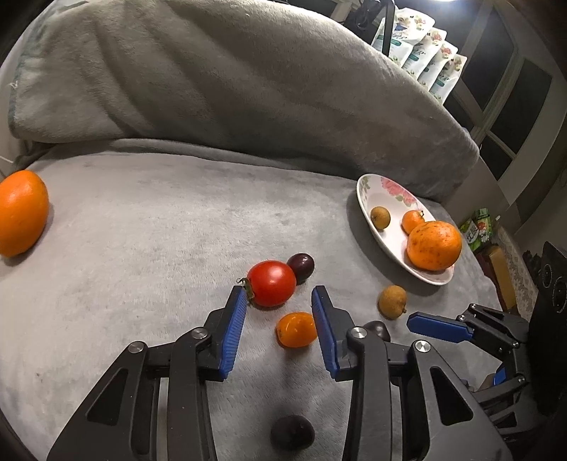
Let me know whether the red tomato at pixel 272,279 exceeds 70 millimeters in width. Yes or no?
no
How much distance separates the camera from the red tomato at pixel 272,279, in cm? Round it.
approximately 14 centimeters
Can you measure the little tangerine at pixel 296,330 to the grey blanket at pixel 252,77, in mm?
approximately 219 millimeters
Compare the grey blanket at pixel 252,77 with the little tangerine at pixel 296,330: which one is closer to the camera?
the little tangerine
